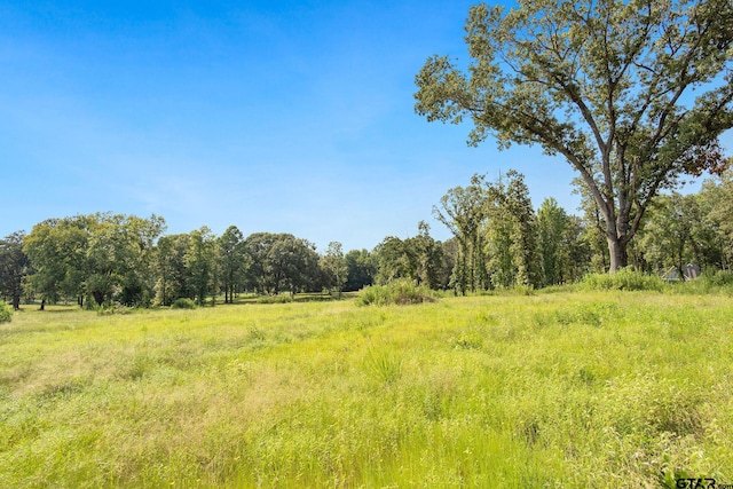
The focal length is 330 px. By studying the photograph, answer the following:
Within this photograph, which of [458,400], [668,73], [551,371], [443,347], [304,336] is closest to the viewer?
[458,400]

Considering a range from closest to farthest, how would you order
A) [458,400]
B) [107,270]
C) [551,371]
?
1. [458,400]
2. [551,371]
3. [107,270]

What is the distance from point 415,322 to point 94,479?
945 cm

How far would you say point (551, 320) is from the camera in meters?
10.1

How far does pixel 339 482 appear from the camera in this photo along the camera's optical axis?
3.39 meters

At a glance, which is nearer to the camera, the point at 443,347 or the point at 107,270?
the point at 443,347

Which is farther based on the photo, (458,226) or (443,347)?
(458,226)

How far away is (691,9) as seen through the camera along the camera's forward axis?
16719 mm

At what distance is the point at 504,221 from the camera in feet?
141

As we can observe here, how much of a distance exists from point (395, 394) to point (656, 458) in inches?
128

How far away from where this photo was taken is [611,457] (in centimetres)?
326

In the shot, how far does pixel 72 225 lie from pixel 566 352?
217 feet

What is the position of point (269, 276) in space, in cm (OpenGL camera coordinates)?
(-2047, -678, -7069)

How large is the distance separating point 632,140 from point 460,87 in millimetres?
10825

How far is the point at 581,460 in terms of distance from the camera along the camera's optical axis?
3.17 meters

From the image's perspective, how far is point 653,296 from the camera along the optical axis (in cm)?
1384

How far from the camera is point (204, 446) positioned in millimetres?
4004

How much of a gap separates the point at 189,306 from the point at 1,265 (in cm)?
5125

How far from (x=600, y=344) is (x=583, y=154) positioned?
19.5 meters

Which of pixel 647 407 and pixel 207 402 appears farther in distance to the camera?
pixel 207 402

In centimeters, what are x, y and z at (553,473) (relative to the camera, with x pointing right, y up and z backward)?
(175, -214, -312)

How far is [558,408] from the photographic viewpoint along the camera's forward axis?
4.33m

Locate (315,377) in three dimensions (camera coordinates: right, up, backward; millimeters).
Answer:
(-955, -2490, -6262)
